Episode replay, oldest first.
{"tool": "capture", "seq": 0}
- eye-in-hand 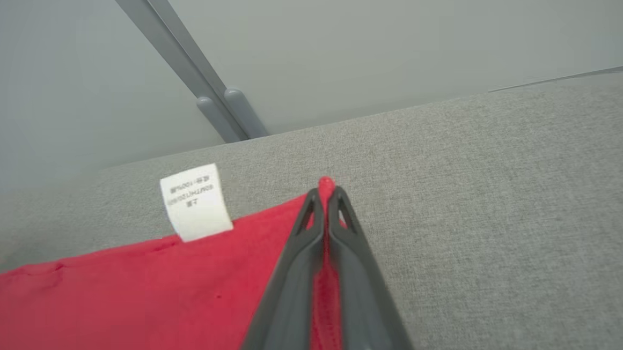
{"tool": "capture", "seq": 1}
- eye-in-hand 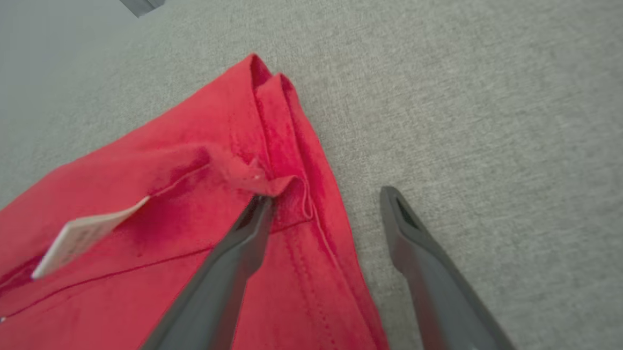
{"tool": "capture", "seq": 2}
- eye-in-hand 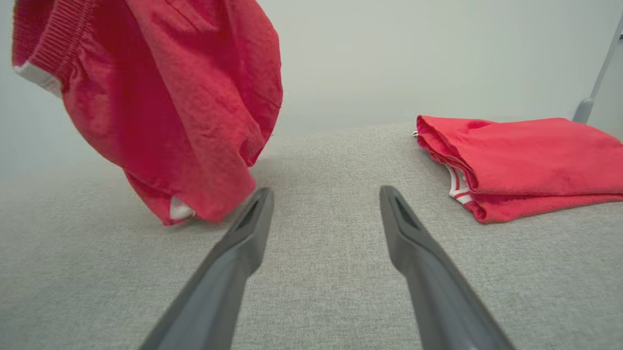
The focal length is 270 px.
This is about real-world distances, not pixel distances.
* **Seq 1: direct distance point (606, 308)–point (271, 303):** 105 mm
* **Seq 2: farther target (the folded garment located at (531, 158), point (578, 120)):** point (578, 120)
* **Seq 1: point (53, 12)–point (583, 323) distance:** 805 mm
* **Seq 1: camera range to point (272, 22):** 163 mm
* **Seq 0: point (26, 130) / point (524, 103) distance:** 990 mm
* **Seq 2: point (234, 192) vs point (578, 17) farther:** point (578, 17)
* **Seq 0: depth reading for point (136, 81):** 542 mm
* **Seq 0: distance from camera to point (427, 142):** 225 mm
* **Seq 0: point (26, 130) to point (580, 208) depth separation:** 474 mm
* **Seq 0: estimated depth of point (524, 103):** 228 mm
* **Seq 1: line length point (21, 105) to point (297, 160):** 313 mm
